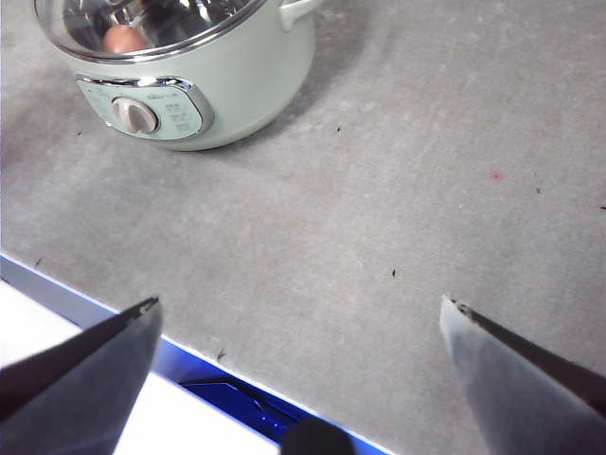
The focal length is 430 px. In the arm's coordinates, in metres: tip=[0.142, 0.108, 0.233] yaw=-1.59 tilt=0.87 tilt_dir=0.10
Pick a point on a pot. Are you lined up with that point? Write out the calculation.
Pot: at (247, 77)
Going straight down, the gripper lands at: (347, 397)
Gap right in the image ≈ -0.073 m
Gap up in the image ≈ 0.248 m
Image right, in the arm's axes = (cos(yaw), sin(yaw)) = (cos(-1.59), sin(-1.59)) = (-0.019, -1.000)
Image up, in the arm's axes = (-sin(yaw), cos(yaw)) = (1.000, -0.019)
Move = gap right × image right + gap up × image up = -0.073 × (-0.019, -1.000) + 0.248 × (1.000, -0.019) = (0.249, 0.068) m
Goal = tip + move = (0.142, 0.108) + (0.249, 0.068) = (0.391, 0.176) m
Distance to move = √(0.249² + 0.068²) = 0.258 m
Lined up (within 0.02 m)? 0.258 ≥ 0.02, so no
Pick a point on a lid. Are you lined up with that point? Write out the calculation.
Lid: at (171, 23)
Going straight down, the gripper lands at: (347, 397)
Gap right in the image ≈ -0.171 m
Gap up in the image ≈ 0.367 m
Image right, in the arm's axes = (cos(yaw), sin(yaw)) = (cos(-1.59), sin(-1.59)) = (-0.019, -1.000)
Image up, in the arm's axes = (-sin(yaw), cos(yaw)) = (1.000, -0.019)
Move = gap right × image right + gap up × image up = -0.171 × (-0.019, -1.000) + 0.367 × (1.000, -0.019) = (0.370, 0.164) m
Goal = tip + move = (0.142, 0.108) + (0.370, 0.164) = (0.512, 0.272) m
Distance to move = √(0.370² + 0.164²) = 0.405 m
Lined up (within 0.02 m)? 0.405 ≥ 0.02, so no
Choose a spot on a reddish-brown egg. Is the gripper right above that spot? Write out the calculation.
Reddish-brown egg: at (121, 39)
Going straight down, the gripper lands at: (347, 397)
Gap right in the image ≈ -0.202 m
Gap up in the image ≈ 0.314 m
Image right, in the arm's axes = (cos(yaw), sin(yaw)) = (cos(-1.59), sin(-1.59)) = (-0.019, -1.000)
Image up, in the arm's axes = (-sin(yaw), cos(yaw)) = (1.000, -0.019)
Move = gap right × image right + gap up × image up = -0.202 × (-0.019, -1.000) + 0.314 × (1.000, -0.019) = (0.318, 0.196) m
Goal = tip + move = (0.142, 0.108) + (0.318, 0.196) = (0.460, 0.304) m
Distance to move = √(0.318² + 0.196²) = 0.374 m
Lined up (within 0.02 m)? 0.374 ≥ 0.02, so no
